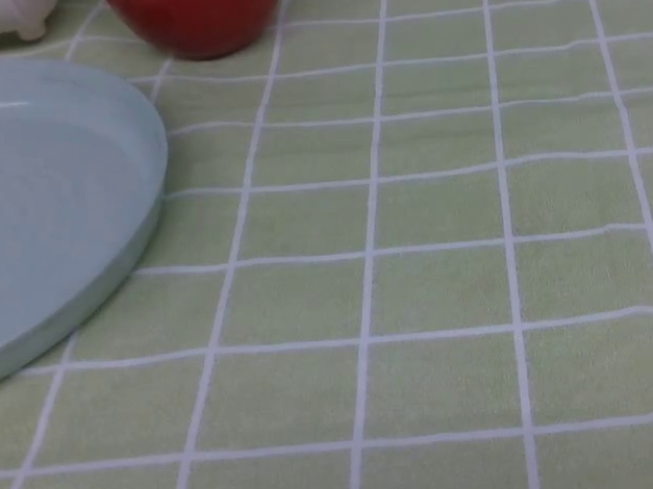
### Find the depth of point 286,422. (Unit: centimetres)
27.7 cm

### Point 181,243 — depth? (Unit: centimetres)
34.5 cm

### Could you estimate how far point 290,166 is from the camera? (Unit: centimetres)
36.5 cm

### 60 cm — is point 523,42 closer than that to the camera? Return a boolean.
true

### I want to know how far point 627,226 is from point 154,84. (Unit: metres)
0.219 m

